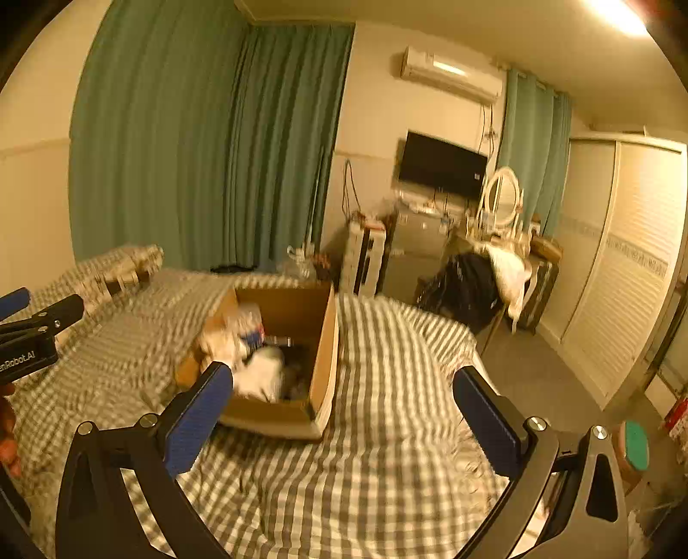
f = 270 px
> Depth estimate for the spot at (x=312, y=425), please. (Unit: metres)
It's about 0.27 metres away.
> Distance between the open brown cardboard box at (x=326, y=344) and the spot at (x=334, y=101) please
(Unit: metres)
Best guess: 2.19 metres.
